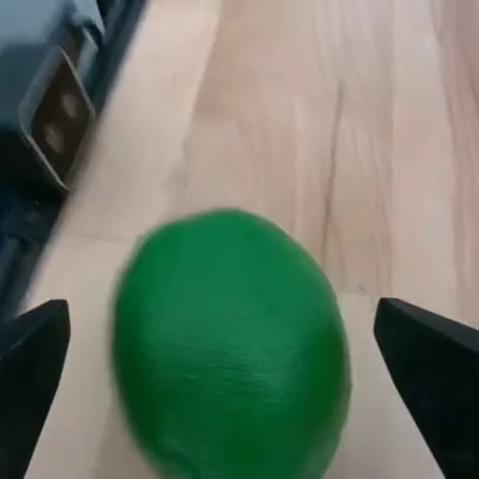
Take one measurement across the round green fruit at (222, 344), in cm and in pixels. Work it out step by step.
Physical size: about 5.8 cm
Opposite edges: (113, 344), (345, 344)
Size in the image = 345 - 113 = 232 px
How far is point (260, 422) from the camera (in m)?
0.091
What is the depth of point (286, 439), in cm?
9.1
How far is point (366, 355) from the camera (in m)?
0.152
